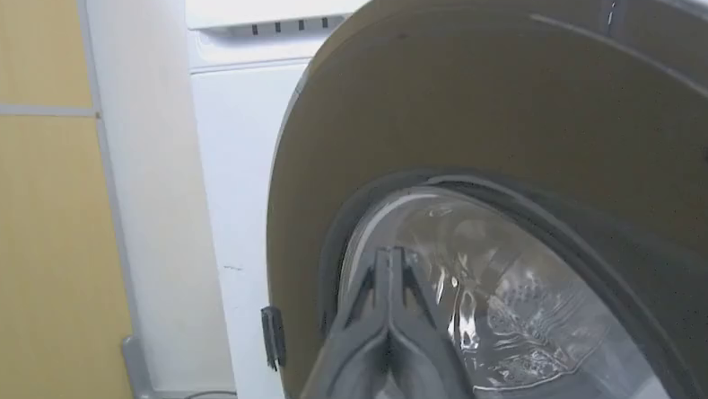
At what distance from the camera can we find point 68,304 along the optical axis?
0.92 m

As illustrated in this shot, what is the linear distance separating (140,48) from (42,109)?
0.744ft

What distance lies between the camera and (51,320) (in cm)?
88.6

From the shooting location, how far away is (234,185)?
445 millimetres

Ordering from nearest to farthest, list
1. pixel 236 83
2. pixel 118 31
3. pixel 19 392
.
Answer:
pixel 236 83
pixel 19 392
pixel 118 31

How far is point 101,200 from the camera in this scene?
1022 millimetres

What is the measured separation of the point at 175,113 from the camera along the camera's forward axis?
1005mm

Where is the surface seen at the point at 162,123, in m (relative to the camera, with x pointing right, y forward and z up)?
(-0.416, 1.013, 0.163)

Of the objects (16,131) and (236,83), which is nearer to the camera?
(236,83)

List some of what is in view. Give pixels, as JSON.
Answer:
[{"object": "window", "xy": [511, 325]}]

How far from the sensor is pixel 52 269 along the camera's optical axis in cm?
89.9

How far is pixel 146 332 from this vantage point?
3.612 ft

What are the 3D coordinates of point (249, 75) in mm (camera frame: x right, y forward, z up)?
(-97, 432, 115)

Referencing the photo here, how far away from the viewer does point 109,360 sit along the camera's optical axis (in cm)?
100.3

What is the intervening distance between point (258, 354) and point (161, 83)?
74.5 cm

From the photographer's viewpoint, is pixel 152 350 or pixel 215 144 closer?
pixel 215 144

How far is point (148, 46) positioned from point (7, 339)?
2.063 feet

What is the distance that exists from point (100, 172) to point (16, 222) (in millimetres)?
219
